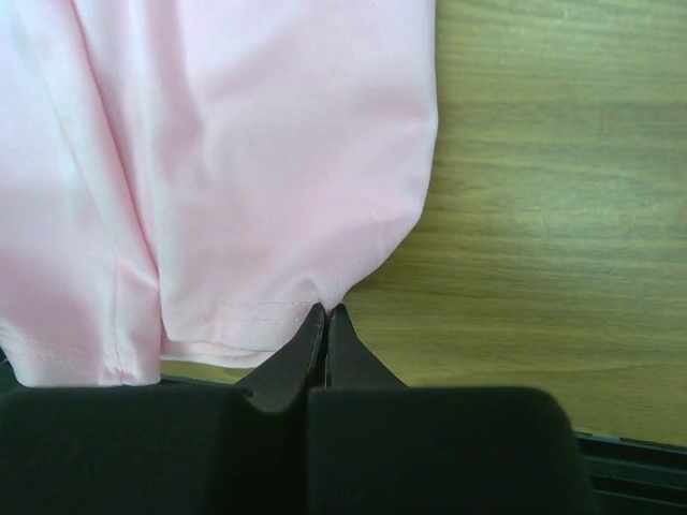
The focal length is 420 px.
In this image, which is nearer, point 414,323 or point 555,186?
point 555,186

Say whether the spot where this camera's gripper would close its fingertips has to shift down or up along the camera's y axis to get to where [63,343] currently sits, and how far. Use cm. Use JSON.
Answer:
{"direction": "down", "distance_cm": 2.0}

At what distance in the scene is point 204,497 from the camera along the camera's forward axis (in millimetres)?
33

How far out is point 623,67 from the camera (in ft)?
0.457

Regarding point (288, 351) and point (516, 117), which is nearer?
point (288, 351)

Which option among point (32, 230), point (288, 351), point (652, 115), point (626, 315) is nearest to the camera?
point (288, 351)

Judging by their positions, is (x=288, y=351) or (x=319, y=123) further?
(x=319, y=123)

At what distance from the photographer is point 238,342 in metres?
0.194

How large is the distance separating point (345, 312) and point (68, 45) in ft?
0.504

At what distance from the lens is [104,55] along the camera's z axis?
0.550 feet

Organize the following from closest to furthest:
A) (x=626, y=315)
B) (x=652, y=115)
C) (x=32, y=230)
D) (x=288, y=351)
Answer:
(x=288, y=351), (x=652, y=115), (x=626, y=315), (x=32, y=230)

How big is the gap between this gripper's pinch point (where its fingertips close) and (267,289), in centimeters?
4.5

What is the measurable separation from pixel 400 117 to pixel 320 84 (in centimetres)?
3.3

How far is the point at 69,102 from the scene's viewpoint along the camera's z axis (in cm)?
17.3

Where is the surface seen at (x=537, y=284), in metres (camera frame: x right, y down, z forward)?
(0.079, 0.010, 0.173)

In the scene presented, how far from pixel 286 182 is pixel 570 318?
131 mm

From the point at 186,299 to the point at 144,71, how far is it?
0.096 m

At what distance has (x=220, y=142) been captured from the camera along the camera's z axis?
17.0cm

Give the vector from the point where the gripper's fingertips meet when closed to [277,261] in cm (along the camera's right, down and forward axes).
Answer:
(-2.3, -1.9, 3.2)

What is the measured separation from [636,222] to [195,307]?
0.605 ft

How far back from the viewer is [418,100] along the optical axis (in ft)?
0.487

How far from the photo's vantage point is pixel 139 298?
19.3 centimetres

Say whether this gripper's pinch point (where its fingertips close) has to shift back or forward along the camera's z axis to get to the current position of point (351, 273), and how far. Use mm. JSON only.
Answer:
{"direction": "forward", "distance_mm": 21}

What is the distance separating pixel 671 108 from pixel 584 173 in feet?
0.106

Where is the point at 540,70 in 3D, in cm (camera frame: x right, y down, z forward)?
(6.7, -6.6, 14.5)

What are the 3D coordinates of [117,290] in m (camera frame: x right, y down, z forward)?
(-0.106, 0.014, 0.193)

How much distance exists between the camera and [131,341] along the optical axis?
0.645 ft
